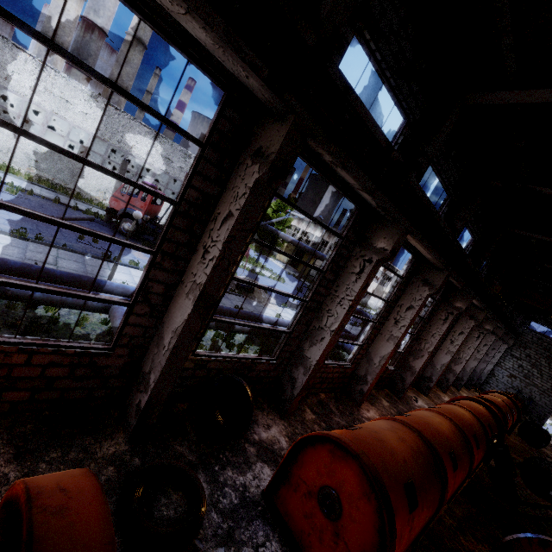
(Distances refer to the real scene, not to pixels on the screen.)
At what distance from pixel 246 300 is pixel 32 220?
12.4 metres

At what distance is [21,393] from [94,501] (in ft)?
12.3

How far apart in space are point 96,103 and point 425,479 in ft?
94.8

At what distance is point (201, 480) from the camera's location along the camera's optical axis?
5379mm

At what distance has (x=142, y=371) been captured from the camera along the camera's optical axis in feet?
18.2

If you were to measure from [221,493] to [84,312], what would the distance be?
23.0 ft

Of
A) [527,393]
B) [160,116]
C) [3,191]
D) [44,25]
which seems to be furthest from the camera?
[44,25]

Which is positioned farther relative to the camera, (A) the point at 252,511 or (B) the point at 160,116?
(A) the point at 252,511

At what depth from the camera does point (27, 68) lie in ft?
61.1

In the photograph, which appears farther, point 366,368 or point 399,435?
point 366,368

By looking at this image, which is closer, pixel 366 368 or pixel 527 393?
pixel 366 368

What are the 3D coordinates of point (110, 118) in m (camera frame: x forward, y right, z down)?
(22.17, -13.27, -12.64)

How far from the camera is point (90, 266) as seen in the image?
40.5 ft

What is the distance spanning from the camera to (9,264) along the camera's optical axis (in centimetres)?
718

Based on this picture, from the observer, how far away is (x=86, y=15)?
64.3 metres

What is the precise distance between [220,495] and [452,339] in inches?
673

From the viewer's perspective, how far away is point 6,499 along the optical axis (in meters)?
2.47

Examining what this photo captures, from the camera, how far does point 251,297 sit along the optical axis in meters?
20.1

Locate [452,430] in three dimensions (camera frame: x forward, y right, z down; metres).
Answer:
(7.96, 5.09, 4.47)

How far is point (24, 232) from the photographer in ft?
37.7

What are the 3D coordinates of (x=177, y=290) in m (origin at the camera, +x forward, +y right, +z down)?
(5.41, -1.94, 0.28)

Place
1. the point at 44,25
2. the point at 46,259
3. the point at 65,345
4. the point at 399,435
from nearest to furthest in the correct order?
the point at 65,345
the point at 399,435
the point at 46,259
the point at 44,25

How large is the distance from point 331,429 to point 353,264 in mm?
5486
